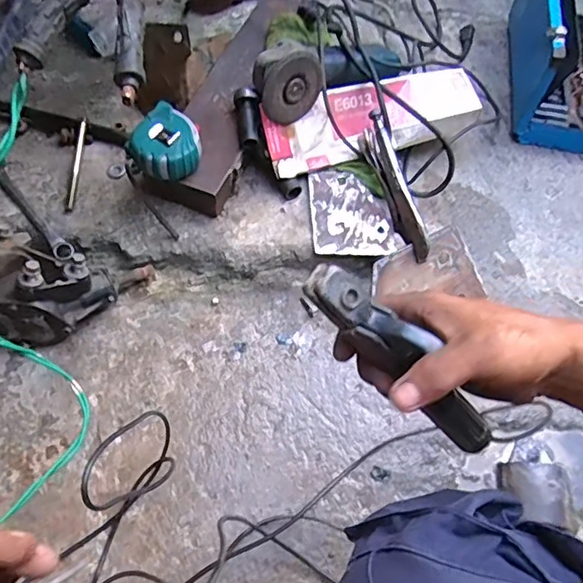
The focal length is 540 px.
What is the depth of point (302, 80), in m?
0.736
